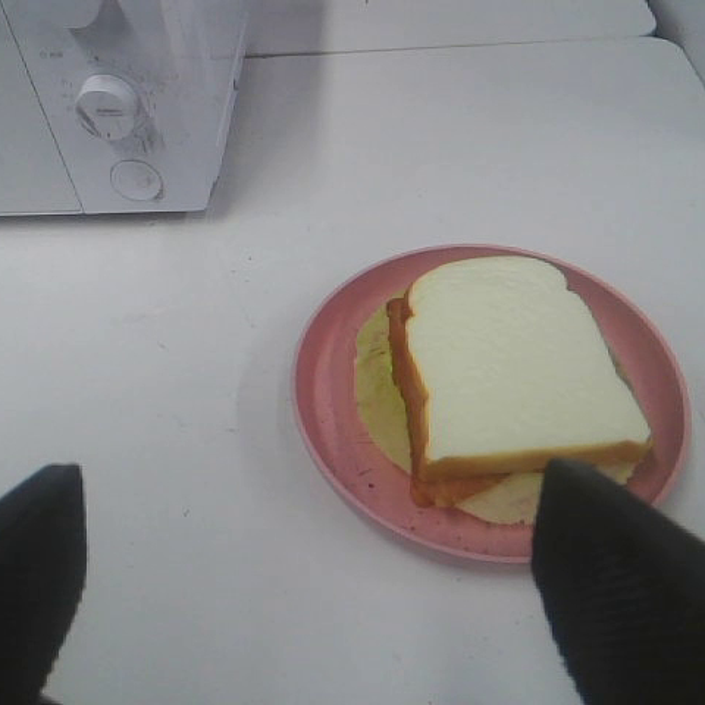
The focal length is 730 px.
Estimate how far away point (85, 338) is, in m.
0.48
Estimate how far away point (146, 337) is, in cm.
47.7
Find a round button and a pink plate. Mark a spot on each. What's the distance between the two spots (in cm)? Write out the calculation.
Round button: pixel (135, 179), depth ~ 51.0 cm
Pink plate: pixel (363, 476), depth ~ 39.4 cm
Gap across the image ~ 23.6 cm
Depth gap = 51.0 - 39.4 = 11.6 cm
Straight-line distance = sqrt(gap across the image**2 + depth gap**2) = sqrt(23.6**2 + 11.6**2) = 26.3 cm
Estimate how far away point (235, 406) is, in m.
0.43
